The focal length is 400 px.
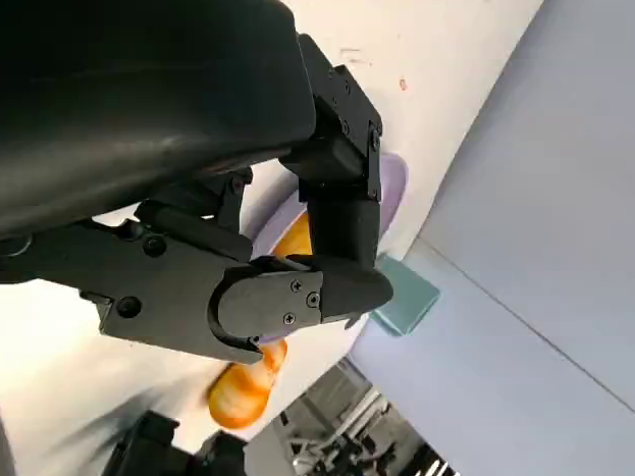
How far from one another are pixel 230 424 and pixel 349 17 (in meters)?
0.36

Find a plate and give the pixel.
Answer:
[397,181]

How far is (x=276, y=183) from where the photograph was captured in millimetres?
274

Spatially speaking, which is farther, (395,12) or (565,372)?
(565,372)

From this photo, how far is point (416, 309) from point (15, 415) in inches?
15.85

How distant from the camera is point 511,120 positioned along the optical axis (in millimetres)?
480

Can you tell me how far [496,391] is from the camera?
2.089 ft

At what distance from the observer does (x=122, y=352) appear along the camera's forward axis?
0.26 meters

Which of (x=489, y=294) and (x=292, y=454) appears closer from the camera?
(x=489, y=294)

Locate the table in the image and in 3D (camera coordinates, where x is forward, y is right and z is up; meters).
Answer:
(51, 346), at (0.210, -0.140, -0.057)

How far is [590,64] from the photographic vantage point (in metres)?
0.41

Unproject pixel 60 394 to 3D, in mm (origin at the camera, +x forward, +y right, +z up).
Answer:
(242, -156, -96)

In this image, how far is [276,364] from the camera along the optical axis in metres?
0.41

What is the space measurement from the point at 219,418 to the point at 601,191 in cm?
47.3

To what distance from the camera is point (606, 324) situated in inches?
19.21

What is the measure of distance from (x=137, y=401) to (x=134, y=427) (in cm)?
3.2

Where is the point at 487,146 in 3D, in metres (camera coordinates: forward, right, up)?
(0.509, 0.217, 0.118)

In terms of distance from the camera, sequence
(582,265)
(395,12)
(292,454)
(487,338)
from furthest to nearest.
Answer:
(292,454) → (487,338) → (582,265) → (395,12)

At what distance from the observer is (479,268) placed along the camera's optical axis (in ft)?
1.90
